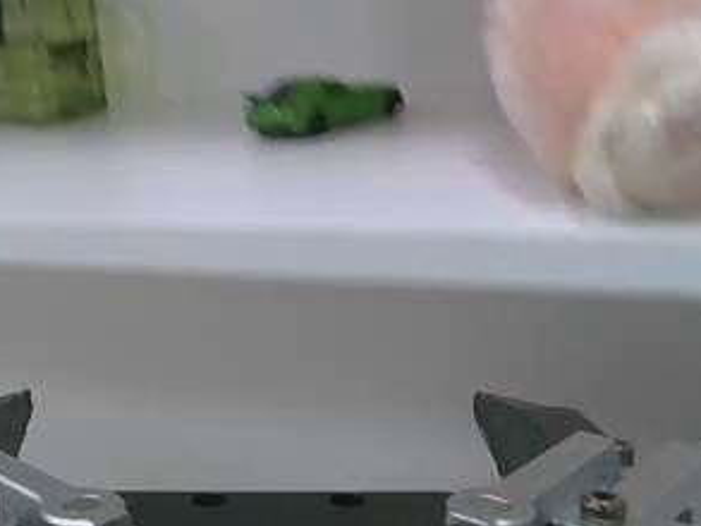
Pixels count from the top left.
### Say the depth of the tiny green toy car at (324, 106).
[A] 64.5 centimetres
[B] 40.2 centimetres
[C] 103.7 centimetres
[D] 166.5 centimetres
B

### Estimate depth: the spot at pixel (321, 120).
[A] 40.1 centimetres
[B] 20.0 centimetres
[C] 80.5 centimetres
A

### Tell me how far into the scene the spot at pixel (417, 259) sits, measured from the camera.
[A] 13.0 centimetres
[B] 6.0 centimetres
[C] 28.0 centimetres
[D] 2.8 centimetres
C

### what depth is the spot at pixel (8, 254) at
[A] 21.8 centimetres
[B] 31.6 centimetres
B

